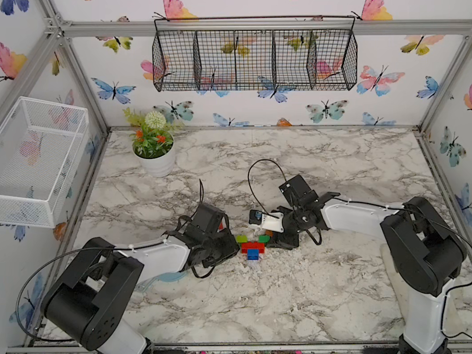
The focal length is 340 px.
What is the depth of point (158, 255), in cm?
57.1
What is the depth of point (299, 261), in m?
0.920
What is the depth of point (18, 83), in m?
0.788
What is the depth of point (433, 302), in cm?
54.7
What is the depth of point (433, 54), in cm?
102.3
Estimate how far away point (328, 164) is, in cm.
113.6
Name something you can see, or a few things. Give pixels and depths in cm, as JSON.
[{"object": "black wire basket", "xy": [259, 52], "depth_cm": 99.0}, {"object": "white mesh basket", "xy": [31, 163], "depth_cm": 88.4}, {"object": "white flower pot", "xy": [158, 166], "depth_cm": 104.6}, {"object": "green artificial plant", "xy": [152, 137], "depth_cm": 98.8}]
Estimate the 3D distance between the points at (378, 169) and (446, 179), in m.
0.251
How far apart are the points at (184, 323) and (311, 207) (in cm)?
42.6
